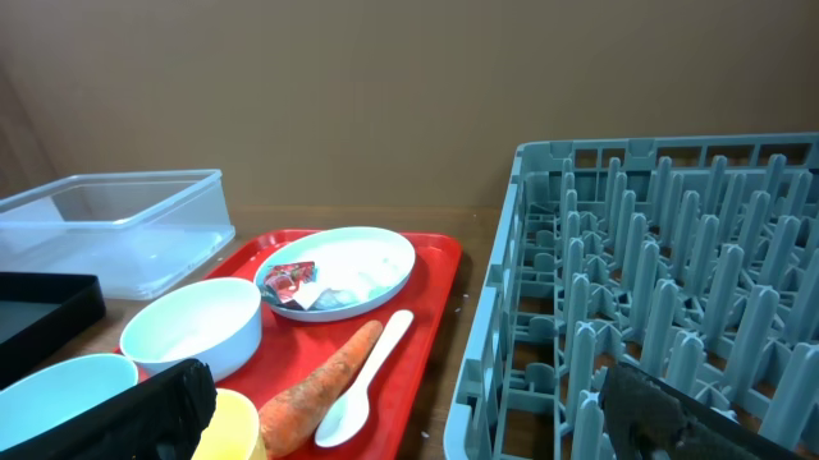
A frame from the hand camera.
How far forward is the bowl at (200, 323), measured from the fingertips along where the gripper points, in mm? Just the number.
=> 259
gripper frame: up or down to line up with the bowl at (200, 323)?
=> down
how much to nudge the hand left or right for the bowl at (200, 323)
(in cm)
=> left by 20.5
